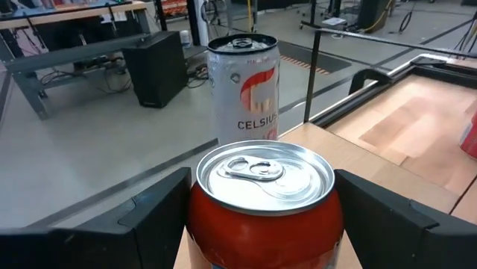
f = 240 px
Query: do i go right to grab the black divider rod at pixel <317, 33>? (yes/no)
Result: Yes
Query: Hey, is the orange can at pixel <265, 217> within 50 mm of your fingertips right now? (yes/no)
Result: Yes
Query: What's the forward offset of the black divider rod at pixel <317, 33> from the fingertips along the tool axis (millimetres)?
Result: 230 mm in the pointing direction.
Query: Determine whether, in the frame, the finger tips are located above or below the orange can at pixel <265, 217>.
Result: In the frame, the finger tips are above the orange can at pixel <265, 217>.
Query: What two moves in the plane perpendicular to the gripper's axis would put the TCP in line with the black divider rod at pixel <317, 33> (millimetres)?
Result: Go 84 mm right and 74 mm up.
